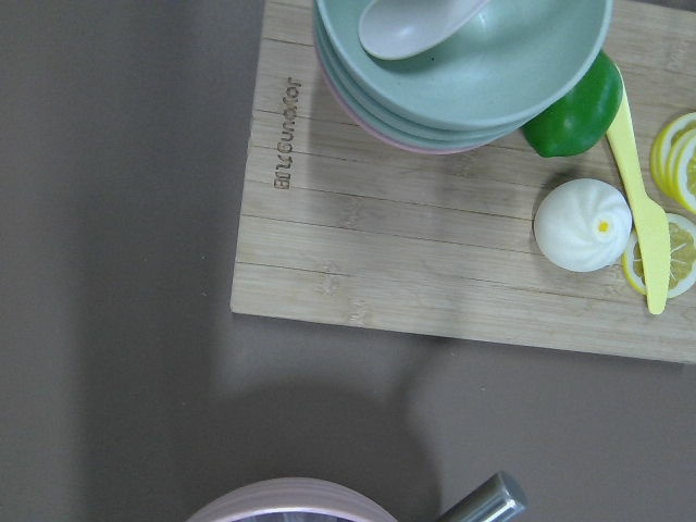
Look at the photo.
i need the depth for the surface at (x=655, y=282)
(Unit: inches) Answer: 13.5
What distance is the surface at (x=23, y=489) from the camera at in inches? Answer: 13.4
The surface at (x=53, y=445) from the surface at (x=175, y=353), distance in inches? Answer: 4.1
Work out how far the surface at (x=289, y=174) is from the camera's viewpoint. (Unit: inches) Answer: 12.7
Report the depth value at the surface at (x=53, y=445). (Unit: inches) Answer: 13.4
